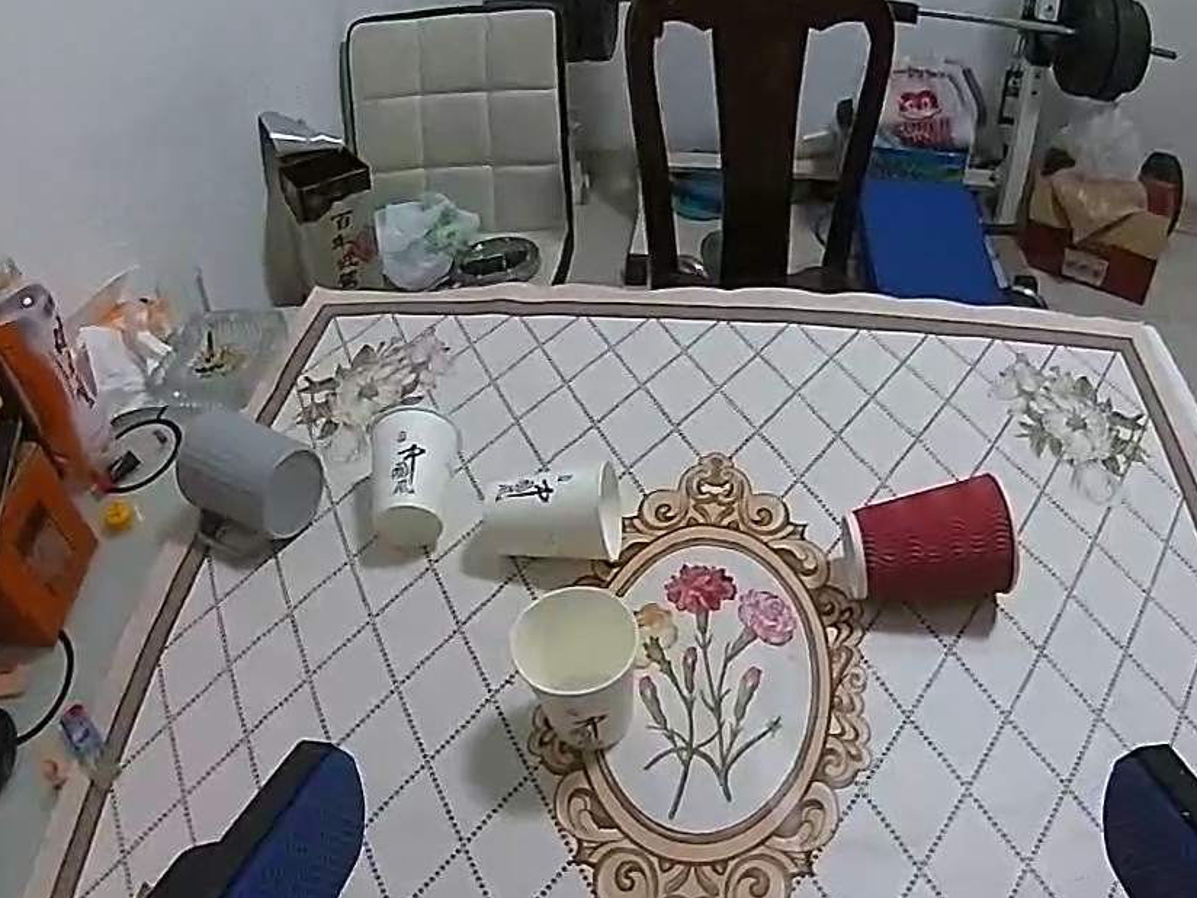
**Does nudging the red ribbed cup at x=930, y=539 on its left side, as the camera sees it, move it farther or closer, relative to the cream paper cup at x=577, y=666?
Options: farther | closer**
farther

**A curtain drawn across the picture starting from the right side would cover which first, the red ribbed cup at x=930, y=539 or the oval flower medallion at x=722, y=714?
Options: the oval flower medallion | the red ribbed cup**
the red ribbed cup

**If a tape measure were stretched from the grey mug at x=246, y=472 to the cream paper cup at x=577, y=666, which way would it unroll in the image, right or left?
Options: left | right**
right

**If this photo were turned upside down, would the grey mug at x=246, y=472 show up to the left or right of the white printed cup at x=552, y=509?
Options: right | left**
right

**Which of the grey mug at x=246, y=472 or the cream paper cup at x=577, y=666 survives longer if the picture is cropped upward from its bottom?
Options: the grey mug | the cream paper cup**
the grey mug

